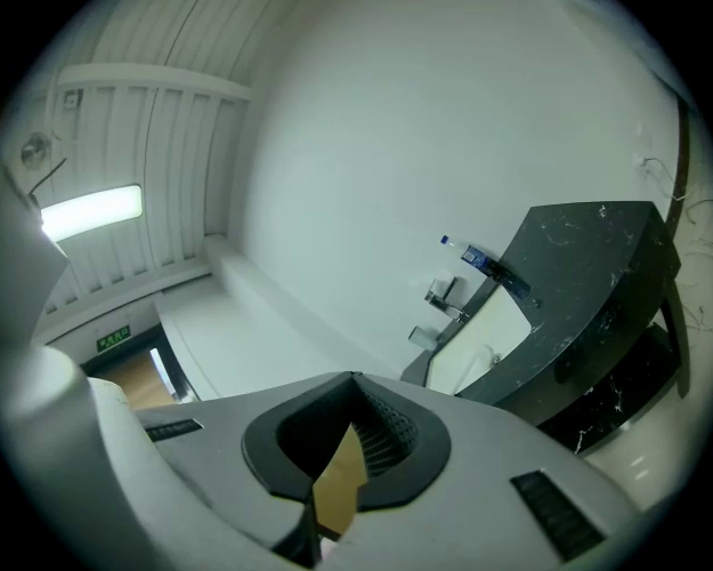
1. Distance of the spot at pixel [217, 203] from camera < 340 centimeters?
Yes
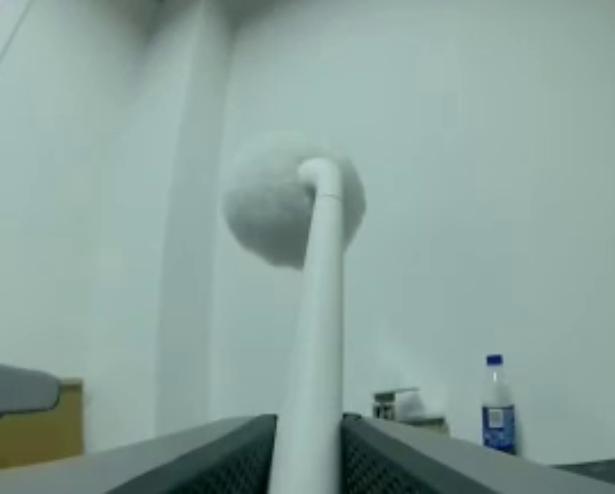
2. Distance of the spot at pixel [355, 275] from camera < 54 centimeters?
No
